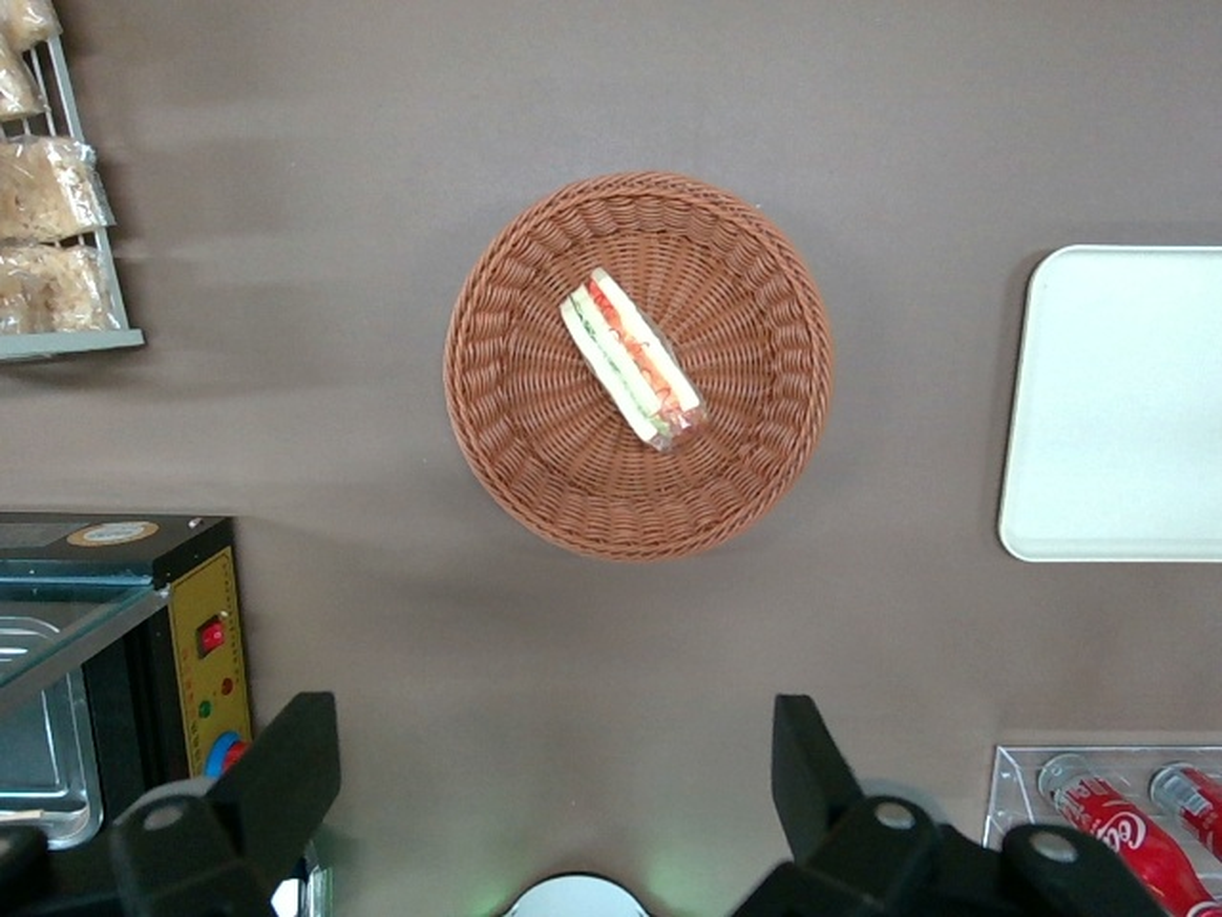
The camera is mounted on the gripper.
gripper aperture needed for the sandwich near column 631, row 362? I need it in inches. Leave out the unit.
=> 1.9
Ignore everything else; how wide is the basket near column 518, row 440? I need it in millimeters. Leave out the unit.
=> 292
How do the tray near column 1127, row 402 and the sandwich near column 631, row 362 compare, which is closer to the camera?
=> sandwich
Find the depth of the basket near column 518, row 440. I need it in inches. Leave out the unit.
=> 23.9
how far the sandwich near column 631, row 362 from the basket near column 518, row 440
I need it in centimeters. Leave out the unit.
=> 13.9
